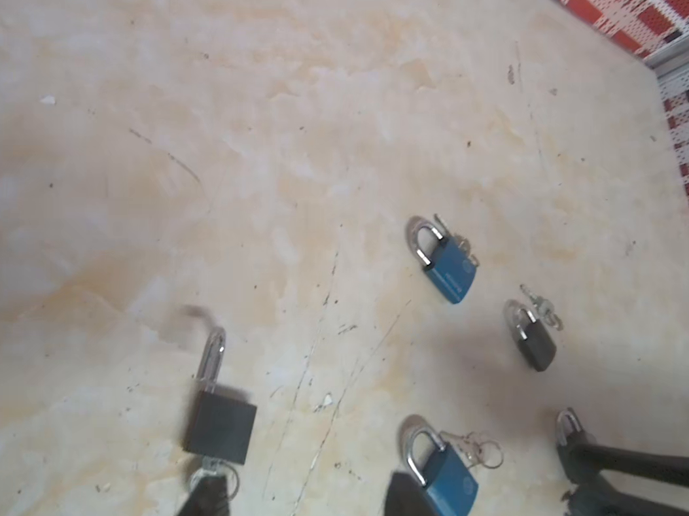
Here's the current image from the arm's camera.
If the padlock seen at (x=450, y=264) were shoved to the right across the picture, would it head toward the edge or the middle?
the edge
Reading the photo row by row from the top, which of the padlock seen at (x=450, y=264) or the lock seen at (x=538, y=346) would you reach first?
the padlock
